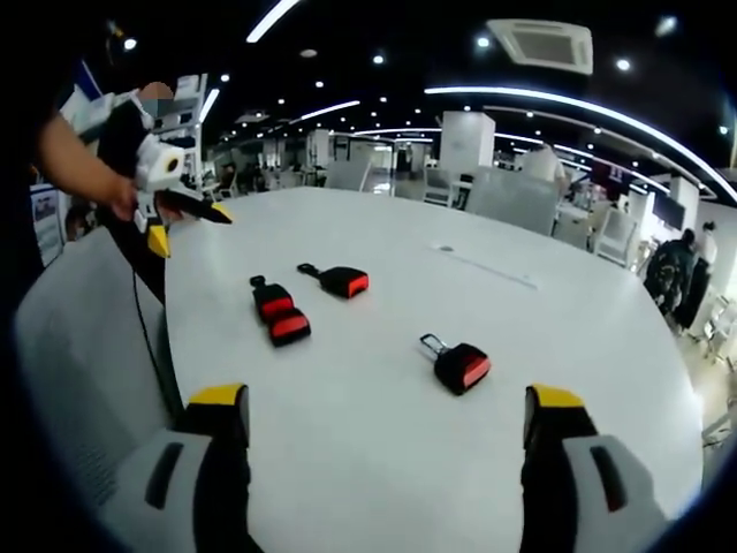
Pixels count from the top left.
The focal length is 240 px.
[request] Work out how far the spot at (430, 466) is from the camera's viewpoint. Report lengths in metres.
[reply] The z-distance from the camera to the spot at (430, 466) is 0.156 m.
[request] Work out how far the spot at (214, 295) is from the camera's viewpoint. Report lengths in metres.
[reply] The z-distance from the camera to the spot at (214, 295) is 0.362 m.
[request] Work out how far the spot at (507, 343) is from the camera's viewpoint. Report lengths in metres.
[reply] The z-distance from the camera to the spot at (507, 343) is 0.295 m.
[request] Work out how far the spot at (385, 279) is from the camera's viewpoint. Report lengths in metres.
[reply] The z-distance from the camera to the spot at (385, 279) is 0.447 m.
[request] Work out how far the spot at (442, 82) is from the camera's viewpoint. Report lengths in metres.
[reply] The z-distance from the camera to the spot at (442, 82) is 3.382 m.
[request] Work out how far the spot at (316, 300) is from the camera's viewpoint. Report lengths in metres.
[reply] The z-distance from the camera to the spot at (316, 300) is 0.372 m.
